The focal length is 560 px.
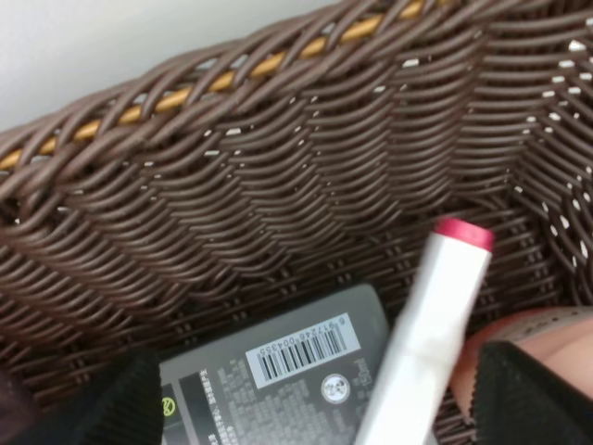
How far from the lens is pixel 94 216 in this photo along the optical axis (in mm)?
151

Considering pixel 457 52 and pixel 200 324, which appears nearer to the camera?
pixel 457 52

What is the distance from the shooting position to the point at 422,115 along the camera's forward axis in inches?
6.18

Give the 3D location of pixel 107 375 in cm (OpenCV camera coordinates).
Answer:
(-3.6, 2.8, 10.4)

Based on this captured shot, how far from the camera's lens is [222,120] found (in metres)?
0.134

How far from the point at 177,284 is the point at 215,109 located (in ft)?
0.283

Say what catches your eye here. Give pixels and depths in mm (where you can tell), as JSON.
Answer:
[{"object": "marker", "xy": [422, 344], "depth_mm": 152}, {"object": "dark bottle", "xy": [11, 408]}]

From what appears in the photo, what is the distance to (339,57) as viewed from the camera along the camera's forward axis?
0.127 metres

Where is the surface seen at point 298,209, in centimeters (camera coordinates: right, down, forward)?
(-0.1, -0.5, 17.7)

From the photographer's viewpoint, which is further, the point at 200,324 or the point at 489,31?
the point at 200,324

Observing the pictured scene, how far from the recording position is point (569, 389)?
9.6 cm

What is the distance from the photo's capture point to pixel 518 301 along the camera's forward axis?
0.201 metres

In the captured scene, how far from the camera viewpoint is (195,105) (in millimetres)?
127

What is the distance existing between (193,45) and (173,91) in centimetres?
9.6

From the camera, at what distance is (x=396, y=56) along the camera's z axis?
13.4 centimetres

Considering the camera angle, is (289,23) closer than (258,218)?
Yes

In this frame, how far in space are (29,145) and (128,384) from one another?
0.204 feet

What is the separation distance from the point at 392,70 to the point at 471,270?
56 mm
